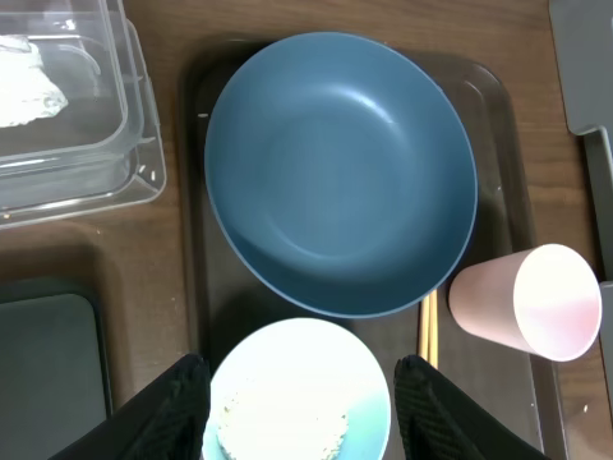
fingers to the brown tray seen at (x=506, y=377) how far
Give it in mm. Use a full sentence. From the fingertips, the distance to the brown tray comes to 327 millimeters.
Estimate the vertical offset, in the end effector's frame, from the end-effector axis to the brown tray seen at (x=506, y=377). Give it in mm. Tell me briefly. It's 197 millimeters down.
